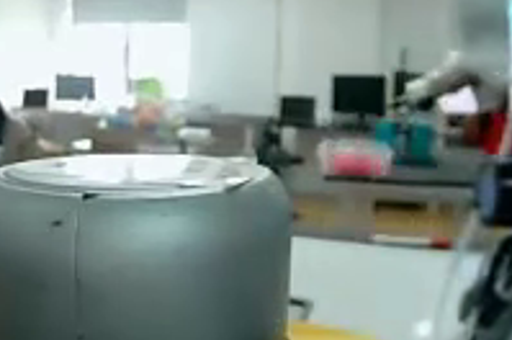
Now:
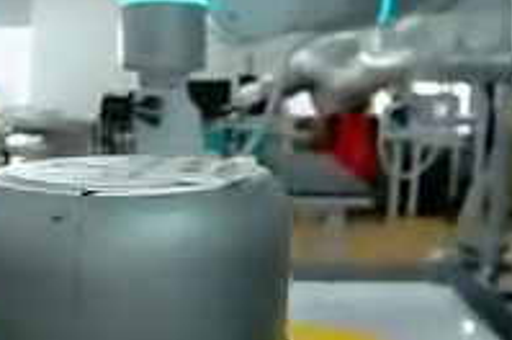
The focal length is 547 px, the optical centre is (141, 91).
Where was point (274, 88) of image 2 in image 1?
[440, 84]
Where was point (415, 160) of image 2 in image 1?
out of view
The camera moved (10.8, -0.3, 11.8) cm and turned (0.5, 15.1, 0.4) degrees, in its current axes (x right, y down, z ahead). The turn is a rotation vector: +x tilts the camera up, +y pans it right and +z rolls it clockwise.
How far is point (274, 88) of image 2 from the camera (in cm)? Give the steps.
In image 1: (440, 84)
Lens distortion: too large to triangulate
Depth by eye ≈ 175.8 cm
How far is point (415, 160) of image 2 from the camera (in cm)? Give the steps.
In image 1: out of view, so can't triangulate
Depth by eye ≈ 420.2 cm
